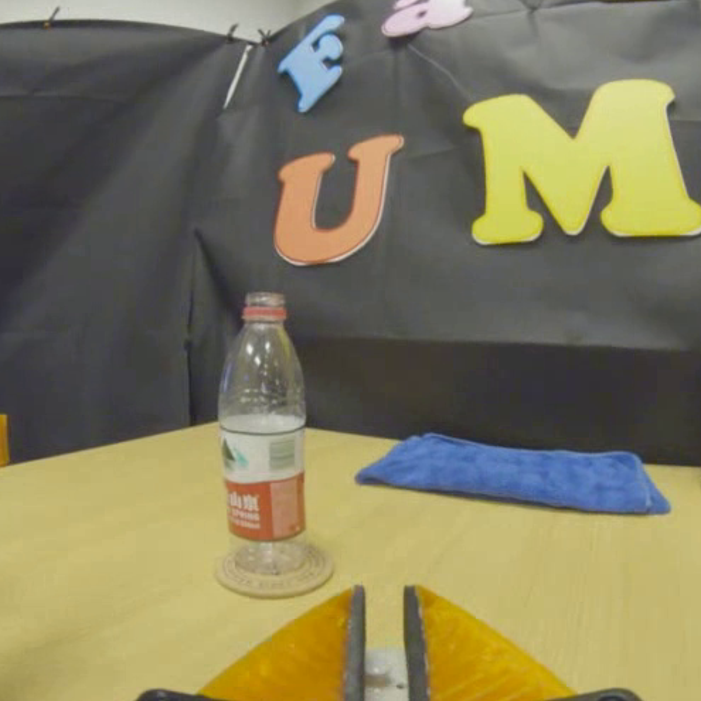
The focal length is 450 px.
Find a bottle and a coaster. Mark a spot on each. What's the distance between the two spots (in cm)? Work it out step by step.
Bottle: pixel (262, 371), depth ≈ 29.3 cm
Coaster: pixel (255, 584), depth ≈ 28.9 cm
Difference in the image plane ≈ 17.4 cm
Depth difference = 29.3 − 28.9 = 0.4 cm
Total distance = √(difference in the image plane² + depth difference²) = √(17.4² + 0.4²) = 17.4 cm
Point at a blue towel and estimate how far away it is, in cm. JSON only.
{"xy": [584, 482], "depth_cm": 48.3}
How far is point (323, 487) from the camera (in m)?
0.517
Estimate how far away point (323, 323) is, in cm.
81.6
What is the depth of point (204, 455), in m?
0.651
